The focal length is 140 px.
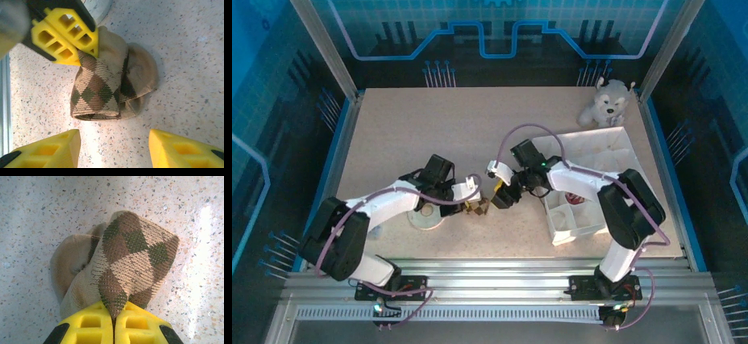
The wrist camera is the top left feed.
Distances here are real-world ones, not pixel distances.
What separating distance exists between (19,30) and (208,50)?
0.592 ft

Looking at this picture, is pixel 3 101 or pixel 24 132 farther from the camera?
pixel 3 101

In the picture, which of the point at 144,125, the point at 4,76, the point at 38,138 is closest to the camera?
the point at 144,125

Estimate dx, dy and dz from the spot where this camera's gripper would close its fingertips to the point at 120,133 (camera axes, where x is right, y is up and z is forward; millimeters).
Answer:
(8, -20, 63)

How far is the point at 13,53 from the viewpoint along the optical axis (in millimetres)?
244

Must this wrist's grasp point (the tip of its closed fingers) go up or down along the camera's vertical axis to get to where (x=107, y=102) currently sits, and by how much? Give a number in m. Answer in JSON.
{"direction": "up", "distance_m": 0.020}

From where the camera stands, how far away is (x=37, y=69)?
0.715ft

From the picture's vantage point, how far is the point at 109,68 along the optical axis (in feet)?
0.423

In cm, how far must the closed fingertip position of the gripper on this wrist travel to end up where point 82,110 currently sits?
4.0

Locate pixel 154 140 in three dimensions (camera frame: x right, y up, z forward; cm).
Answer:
(2.5, -3.3, 8.1)

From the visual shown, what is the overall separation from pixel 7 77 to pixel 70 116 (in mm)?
145

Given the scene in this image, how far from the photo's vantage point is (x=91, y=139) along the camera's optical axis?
0.539 feet

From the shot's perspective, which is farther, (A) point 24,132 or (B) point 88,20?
(A) point 24,132

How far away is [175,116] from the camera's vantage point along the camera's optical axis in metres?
0.145

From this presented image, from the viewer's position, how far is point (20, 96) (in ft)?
0.700

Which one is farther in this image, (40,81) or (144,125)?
(40,81)

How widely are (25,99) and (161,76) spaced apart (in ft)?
0.657

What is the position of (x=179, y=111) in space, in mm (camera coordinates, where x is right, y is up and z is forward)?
(71, -28, 145)

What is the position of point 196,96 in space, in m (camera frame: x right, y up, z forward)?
(0.089, -0.012, 0.144)

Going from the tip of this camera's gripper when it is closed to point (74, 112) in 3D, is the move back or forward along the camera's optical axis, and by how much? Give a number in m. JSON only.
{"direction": "forward", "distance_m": 0.033}

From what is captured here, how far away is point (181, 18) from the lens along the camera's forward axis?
17.1 centimetres

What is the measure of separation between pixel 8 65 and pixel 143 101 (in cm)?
24.1

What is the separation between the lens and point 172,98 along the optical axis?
150mm

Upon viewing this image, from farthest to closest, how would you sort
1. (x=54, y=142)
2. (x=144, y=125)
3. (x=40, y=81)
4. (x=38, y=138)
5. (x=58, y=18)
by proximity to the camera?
1. (x=40, y=81)
2. (x=38, y=138)
3. (x=144, y=125)
4. (x=58, y=18)
5. (x=54, y=142)

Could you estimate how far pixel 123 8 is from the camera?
0.655 ft

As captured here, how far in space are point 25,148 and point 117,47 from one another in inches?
4.43

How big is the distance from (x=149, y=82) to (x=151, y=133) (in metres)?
0.069
